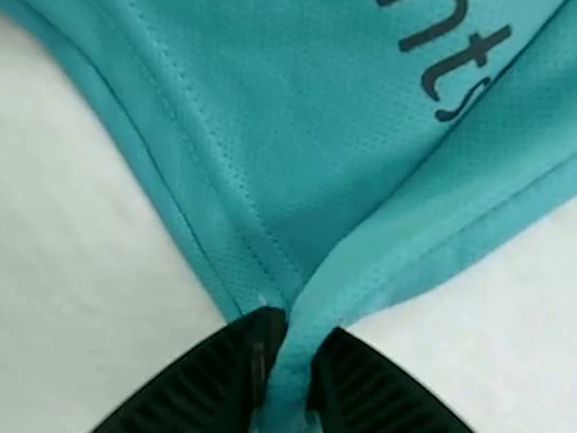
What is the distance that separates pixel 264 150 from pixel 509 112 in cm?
5.3

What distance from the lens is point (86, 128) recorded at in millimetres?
148

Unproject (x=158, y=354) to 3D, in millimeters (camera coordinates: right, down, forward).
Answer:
(-34, 36, 163)

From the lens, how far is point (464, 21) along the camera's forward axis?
12.1 cm

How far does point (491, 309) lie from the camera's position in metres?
0.14

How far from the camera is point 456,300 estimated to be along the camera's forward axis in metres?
0.14

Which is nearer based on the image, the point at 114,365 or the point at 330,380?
the point at 330,380

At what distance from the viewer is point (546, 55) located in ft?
0.40

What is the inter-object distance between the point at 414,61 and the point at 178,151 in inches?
2.19

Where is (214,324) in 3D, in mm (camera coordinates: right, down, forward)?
(-19, 28, 158)

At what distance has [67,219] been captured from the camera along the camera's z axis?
155mm

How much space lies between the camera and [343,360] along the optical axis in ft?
0.38

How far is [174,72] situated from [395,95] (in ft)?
0.16

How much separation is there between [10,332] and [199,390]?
0.09 meters

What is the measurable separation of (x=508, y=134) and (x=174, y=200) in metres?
0.07

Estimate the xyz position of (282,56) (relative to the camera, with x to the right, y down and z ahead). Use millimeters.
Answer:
(-1, -34, 131)

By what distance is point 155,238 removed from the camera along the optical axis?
6.02 inches

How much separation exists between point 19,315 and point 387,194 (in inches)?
4.00

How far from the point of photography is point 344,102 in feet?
0.43
